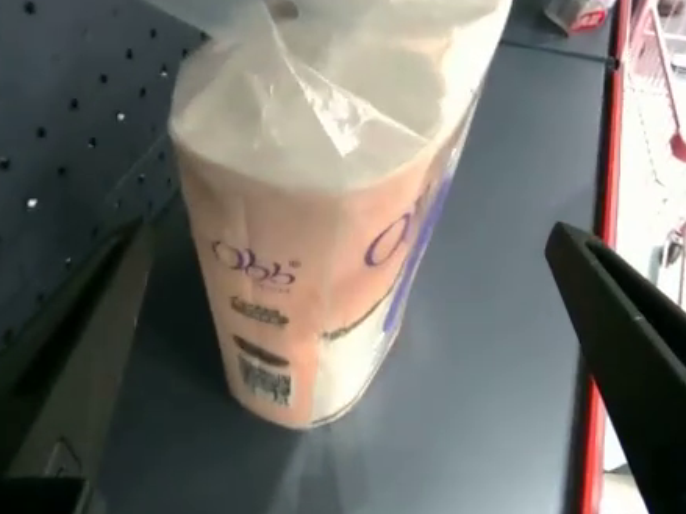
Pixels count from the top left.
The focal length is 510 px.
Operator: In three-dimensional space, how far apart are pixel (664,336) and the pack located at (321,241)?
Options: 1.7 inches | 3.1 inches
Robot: 3.1 inches
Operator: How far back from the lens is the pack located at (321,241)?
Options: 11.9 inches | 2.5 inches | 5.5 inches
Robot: 5.5 inches
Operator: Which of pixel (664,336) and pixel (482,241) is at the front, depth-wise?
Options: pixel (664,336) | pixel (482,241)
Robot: pixel (664,336)
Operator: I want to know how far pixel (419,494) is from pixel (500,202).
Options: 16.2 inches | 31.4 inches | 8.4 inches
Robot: 8.4 inches
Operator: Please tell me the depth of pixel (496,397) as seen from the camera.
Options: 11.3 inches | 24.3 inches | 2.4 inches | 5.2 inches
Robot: 11.3 inches
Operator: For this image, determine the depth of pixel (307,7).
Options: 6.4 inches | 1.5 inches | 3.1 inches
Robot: 6.4 inches
